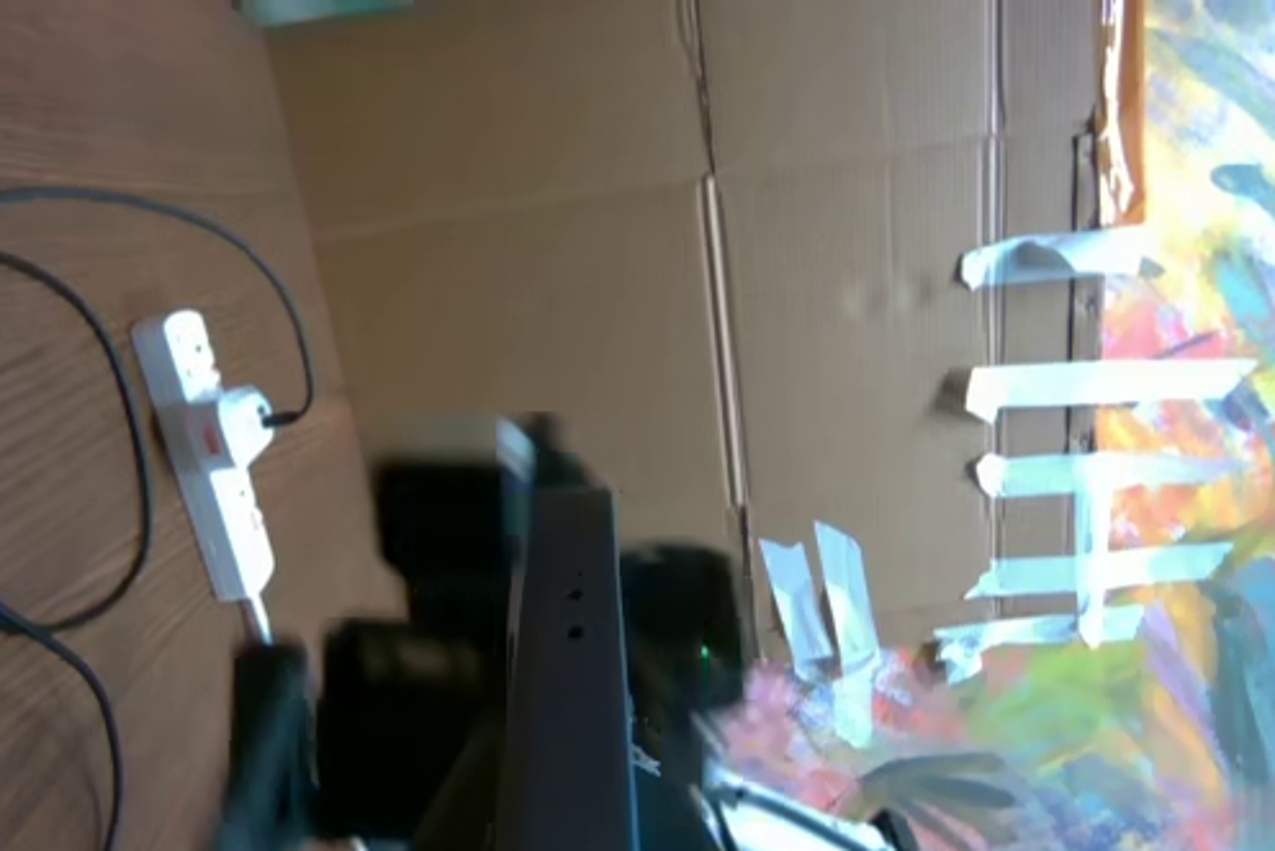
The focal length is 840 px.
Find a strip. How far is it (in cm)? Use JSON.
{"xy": [1088, 381], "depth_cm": 94.8}
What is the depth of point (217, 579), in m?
0.597
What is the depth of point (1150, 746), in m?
1.099
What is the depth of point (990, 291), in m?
0.917
